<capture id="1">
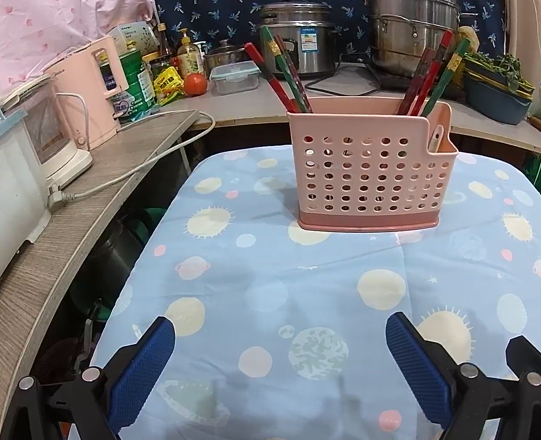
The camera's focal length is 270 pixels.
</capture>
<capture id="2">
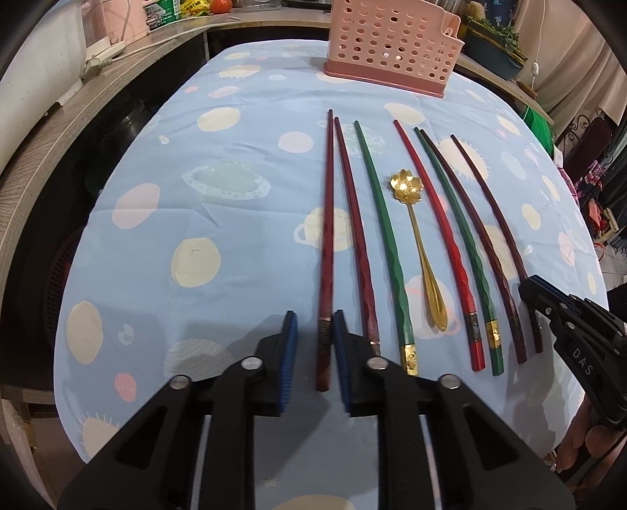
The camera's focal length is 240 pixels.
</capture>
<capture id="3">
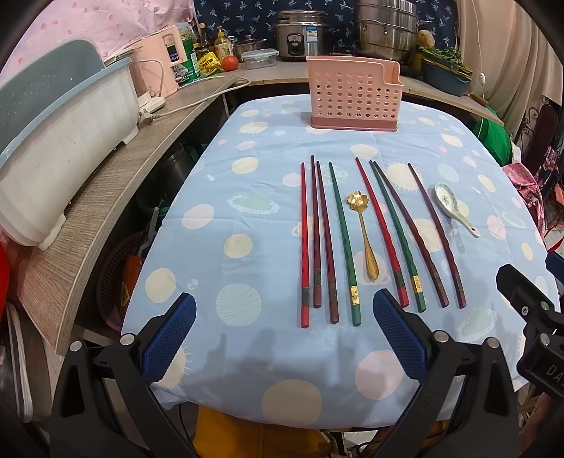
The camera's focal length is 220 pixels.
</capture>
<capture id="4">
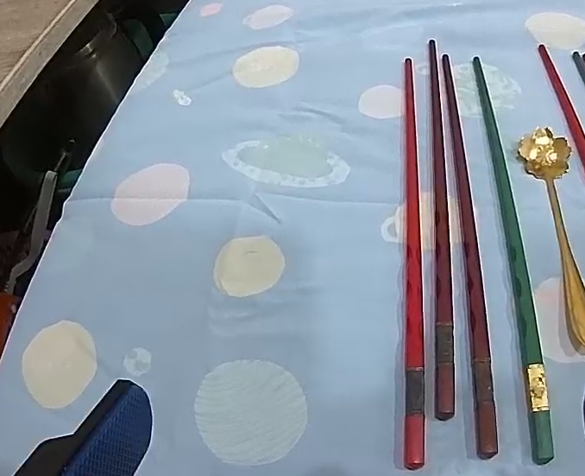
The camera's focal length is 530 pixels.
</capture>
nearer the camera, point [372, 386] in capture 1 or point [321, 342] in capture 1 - Point [372, 386] in capture 1.
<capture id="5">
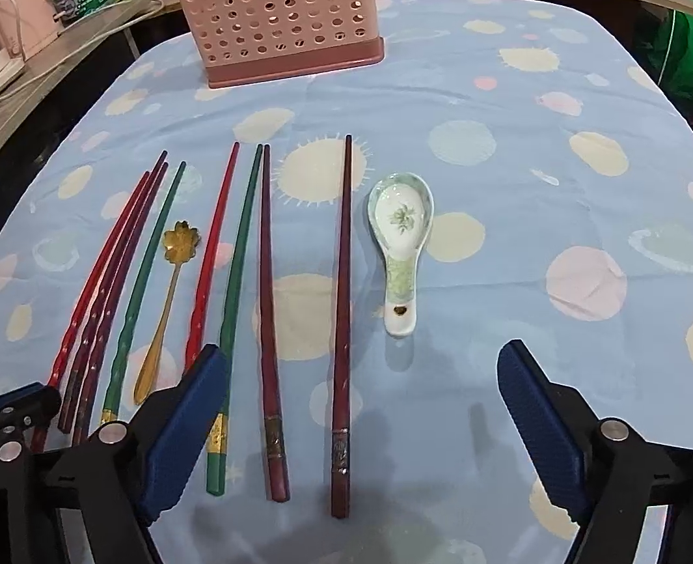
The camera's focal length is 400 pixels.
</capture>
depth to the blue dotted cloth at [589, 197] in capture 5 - 8.5 in.
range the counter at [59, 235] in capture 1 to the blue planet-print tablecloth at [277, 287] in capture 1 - 11.9 in.
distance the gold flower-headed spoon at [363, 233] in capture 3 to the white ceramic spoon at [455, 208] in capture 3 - 6.2 in.
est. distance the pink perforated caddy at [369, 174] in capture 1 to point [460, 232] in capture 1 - 6.0 in.
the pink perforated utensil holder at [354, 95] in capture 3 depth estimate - 13.0 in.
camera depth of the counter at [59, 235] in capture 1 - 11.2 in.
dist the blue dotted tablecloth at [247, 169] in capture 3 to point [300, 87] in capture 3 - 17.7 in.
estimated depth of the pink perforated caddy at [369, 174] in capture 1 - 10.2 in.
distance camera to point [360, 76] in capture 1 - 30.4 in.
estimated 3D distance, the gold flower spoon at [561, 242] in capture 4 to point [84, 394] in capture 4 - 9.2 in.
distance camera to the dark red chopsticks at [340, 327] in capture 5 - 7.7 in.
